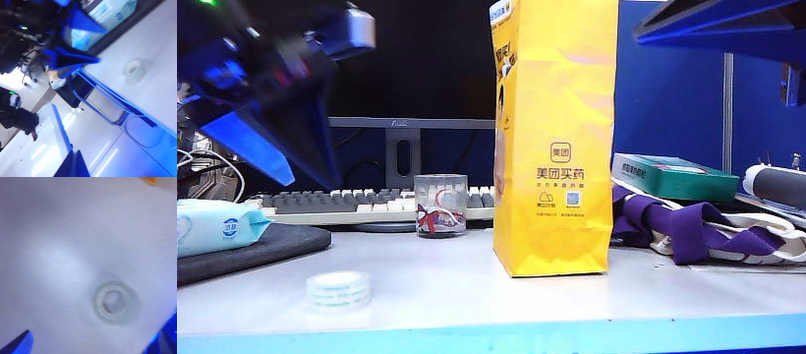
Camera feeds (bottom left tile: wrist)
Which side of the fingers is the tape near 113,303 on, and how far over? Right by 1.1 cm
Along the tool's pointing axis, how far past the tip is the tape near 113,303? 8.5 cm
